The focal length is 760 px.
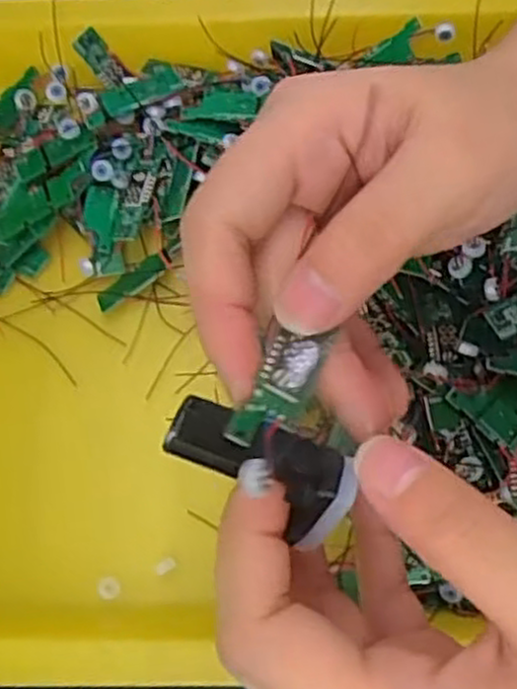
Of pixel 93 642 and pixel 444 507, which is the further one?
pixel 93 642

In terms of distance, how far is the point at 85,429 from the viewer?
0.297 metres

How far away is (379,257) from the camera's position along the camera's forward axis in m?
0.166

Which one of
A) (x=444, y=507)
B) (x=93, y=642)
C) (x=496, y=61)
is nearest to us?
(x=444, y=507)

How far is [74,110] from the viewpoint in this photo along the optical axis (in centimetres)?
32.1

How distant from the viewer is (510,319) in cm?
25.7

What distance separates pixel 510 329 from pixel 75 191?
17.5 centimetres

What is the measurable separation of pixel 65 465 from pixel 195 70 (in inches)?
6.61

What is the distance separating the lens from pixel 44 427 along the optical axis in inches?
11.73

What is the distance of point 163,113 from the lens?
30.9 centimetres

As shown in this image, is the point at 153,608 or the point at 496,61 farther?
the point at 153,608

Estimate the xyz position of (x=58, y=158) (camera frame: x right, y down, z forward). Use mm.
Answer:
(-80, -75, 312)

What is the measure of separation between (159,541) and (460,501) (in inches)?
6.08

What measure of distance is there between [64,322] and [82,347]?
1.3cm

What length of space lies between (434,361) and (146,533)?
121mm

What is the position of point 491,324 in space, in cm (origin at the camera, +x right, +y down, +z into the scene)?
(8.0, -0.7, 25.8)

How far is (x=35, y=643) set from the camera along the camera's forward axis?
24.8cm

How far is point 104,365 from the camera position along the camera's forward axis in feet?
0.988

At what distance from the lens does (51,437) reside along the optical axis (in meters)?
0.297

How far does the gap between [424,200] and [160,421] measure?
15.8 cm

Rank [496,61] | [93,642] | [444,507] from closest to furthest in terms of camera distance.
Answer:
[444,507]
[496,61]
[93,642]

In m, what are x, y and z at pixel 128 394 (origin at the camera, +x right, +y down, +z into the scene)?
(-0.050, 0.019, 0.297)
